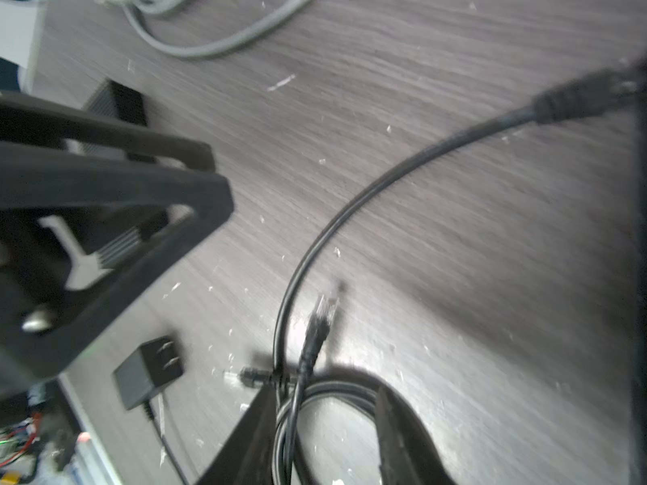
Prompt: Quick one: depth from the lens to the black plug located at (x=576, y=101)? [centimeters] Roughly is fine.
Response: The depth is 10 cm.

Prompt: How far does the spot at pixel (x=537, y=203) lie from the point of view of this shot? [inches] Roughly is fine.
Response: The camera is 5 in from the spot at pixel (x=537, y=203).

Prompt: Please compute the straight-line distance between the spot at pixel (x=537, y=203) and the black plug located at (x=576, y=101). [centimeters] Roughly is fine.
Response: About 4 cm apart.

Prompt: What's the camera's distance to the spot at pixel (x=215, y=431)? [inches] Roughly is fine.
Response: 8 in from the camera.

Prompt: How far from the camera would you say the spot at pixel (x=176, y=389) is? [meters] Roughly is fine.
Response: Around 0.23 m.

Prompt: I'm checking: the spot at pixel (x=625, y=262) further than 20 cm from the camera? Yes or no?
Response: No.

